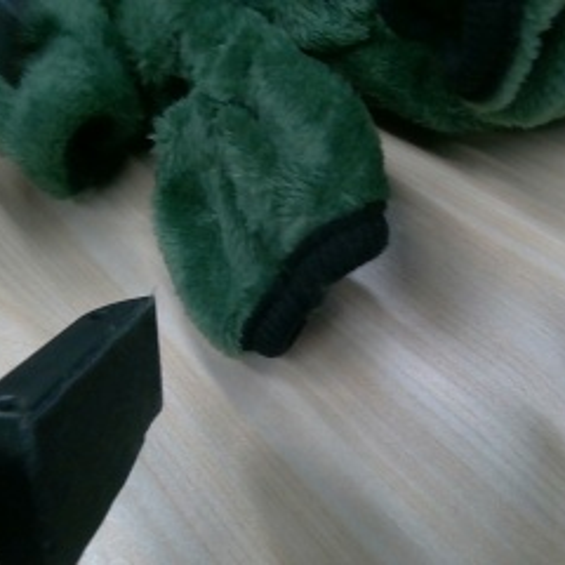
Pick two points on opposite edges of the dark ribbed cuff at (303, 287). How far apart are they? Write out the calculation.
Real size ~ 4.4 cm
Edge pixels: (243, 349), (384, 204)
Apparent size = sqrt((384 - 243)**2 + (349 - 204)**2) = 202 px
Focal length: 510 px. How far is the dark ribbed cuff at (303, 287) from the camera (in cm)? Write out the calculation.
Distance = focal length * real size / apparent size = 510 * 4.4 / 202 = 11.1 cm
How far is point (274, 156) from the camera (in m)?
0.106
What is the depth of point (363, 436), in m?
0.117
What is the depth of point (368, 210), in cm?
9.7
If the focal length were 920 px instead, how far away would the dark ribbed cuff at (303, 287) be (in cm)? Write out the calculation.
Distance = focal length * real size / apparent size = 920 * 4.4 / 202 = 20.0 cm
